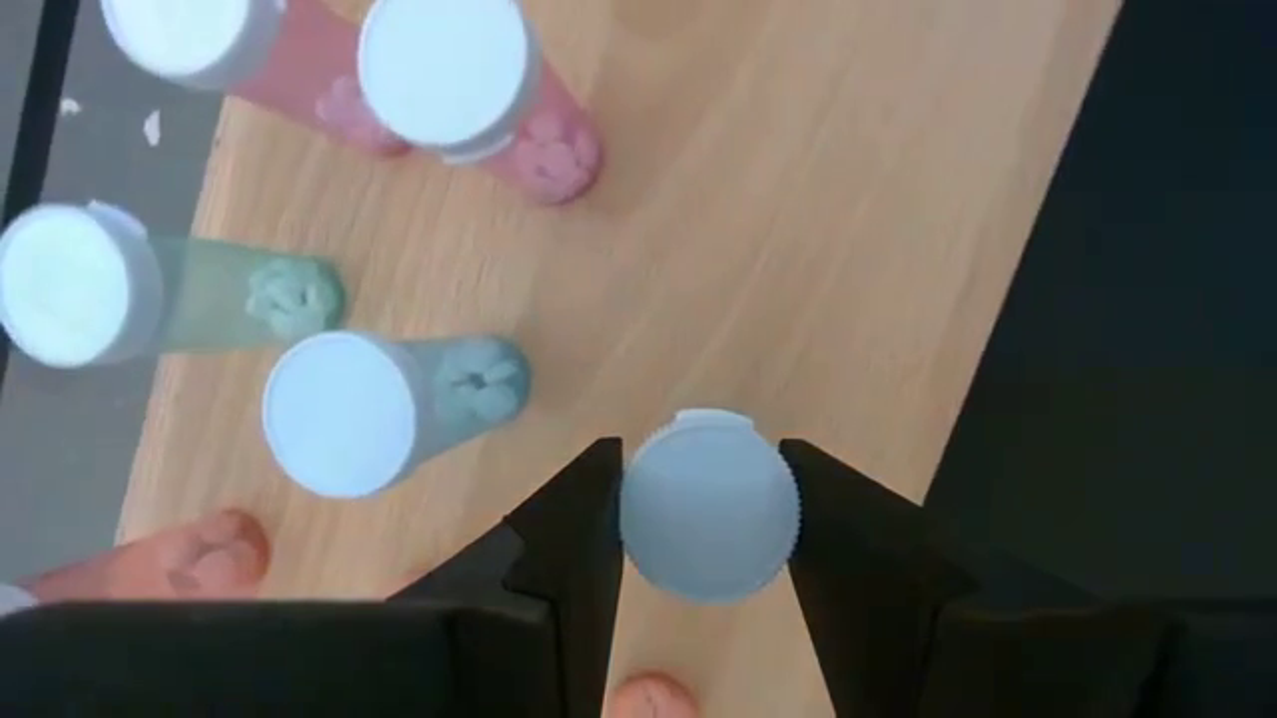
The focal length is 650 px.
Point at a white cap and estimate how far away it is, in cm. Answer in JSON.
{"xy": [707, 487], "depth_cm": 8.9}
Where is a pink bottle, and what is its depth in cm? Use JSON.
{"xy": [264, 50], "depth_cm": 10.0}
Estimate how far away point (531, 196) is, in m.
0.147
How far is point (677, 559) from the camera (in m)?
0.089
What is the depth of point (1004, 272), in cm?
13.8
